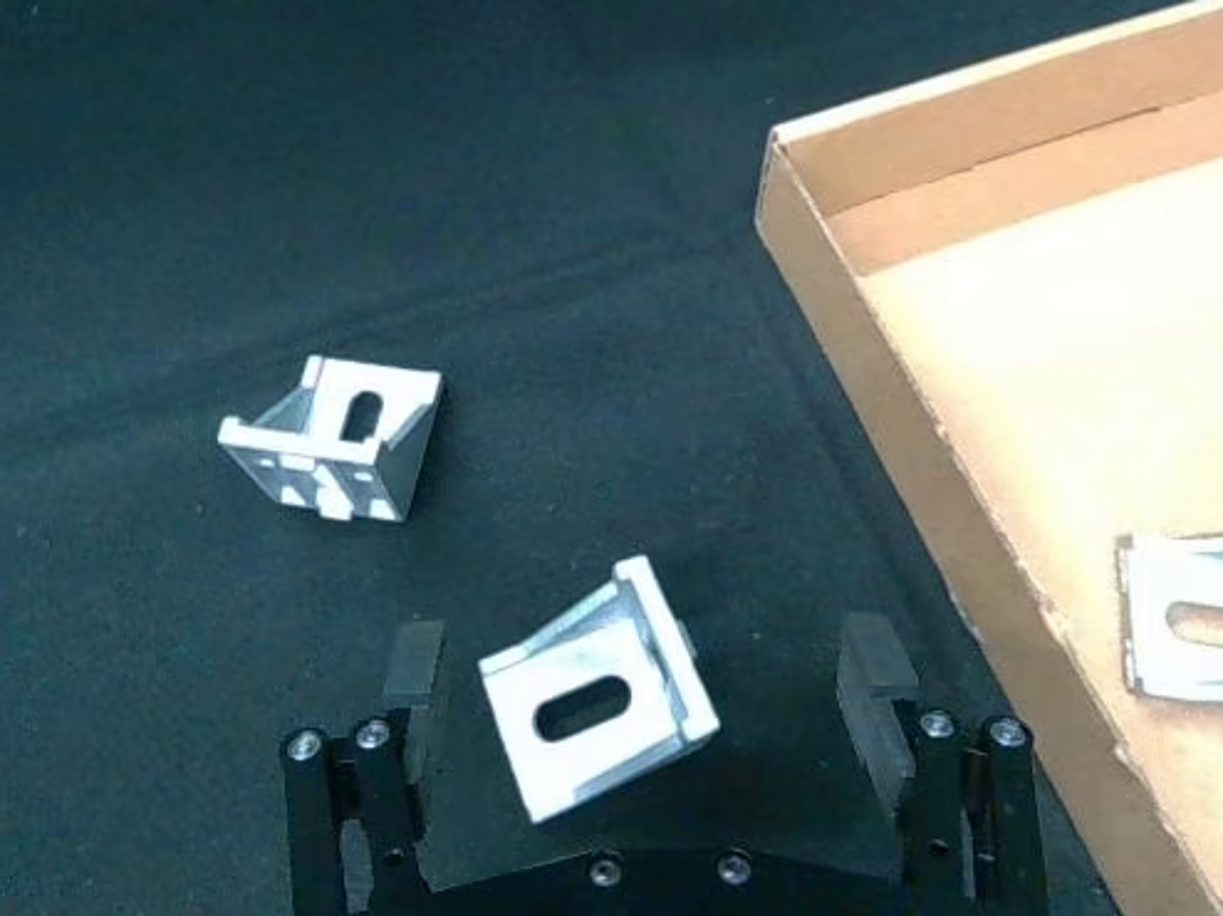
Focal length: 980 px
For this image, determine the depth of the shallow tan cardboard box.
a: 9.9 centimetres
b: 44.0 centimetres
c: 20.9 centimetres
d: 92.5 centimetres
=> c
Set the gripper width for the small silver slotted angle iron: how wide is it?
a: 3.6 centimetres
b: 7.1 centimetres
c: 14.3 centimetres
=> a
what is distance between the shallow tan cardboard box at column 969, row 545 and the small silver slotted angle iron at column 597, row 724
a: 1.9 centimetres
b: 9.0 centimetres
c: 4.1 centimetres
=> b
